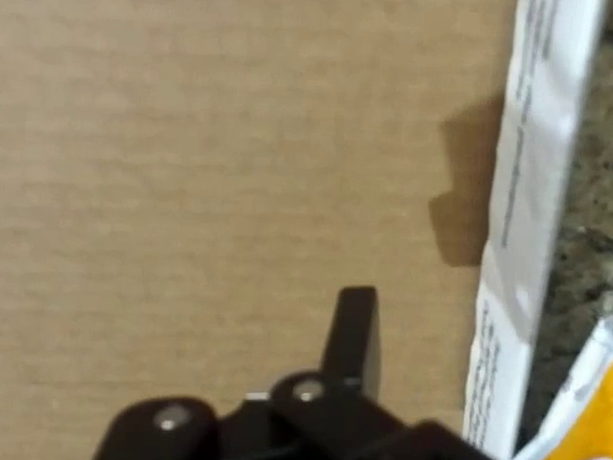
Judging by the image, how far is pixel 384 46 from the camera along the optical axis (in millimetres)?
151

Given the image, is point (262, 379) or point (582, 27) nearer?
point (582, 27)

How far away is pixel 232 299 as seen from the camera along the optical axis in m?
0.196

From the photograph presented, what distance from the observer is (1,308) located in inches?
8.07

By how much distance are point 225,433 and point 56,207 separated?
0.289 feet

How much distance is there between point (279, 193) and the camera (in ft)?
0.574

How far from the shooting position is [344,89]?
0.518 feet

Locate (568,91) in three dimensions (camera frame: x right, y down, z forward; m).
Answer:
(0.044, -0.024, 0.125)

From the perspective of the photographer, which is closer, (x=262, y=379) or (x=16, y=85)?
(x=16, y=85)

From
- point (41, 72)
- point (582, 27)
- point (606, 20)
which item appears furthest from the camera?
point (41, 72)

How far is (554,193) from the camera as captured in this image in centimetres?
13.6

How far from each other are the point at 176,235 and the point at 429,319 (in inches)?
2.53

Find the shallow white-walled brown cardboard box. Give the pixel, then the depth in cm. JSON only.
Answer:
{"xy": [542, 135], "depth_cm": 13.7}

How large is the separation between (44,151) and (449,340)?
0.341ft

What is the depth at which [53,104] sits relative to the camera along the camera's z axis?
168 millimetres

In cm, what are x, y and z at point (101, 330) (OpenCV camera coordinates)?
(-5.0, 2.5, 20.6)

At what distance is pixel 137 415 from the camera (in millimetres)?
112

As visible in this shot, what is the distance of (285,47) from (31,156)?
0.200 ft
